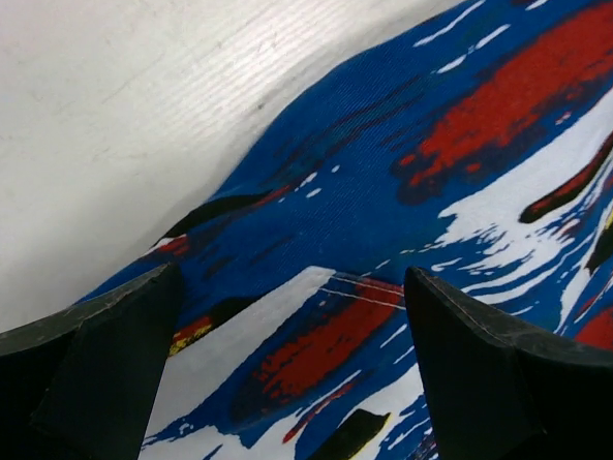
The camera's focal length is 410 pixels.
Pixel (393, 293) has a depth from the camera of seventeen centimetres.
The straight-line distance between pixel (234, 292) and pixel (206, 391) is four centimetres.
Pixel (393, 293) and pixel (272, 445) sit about eight centimetres from each other.
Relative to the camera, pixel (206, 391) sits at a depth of sixteen centimetres.
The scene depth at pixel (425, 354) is twelve centimetres.
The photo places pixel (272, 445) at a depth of seventeen centimetres.
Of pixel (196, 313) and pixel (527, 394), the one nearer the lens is pixel (527, 394).
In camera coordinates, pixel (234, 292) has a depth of fifteen centimetres.
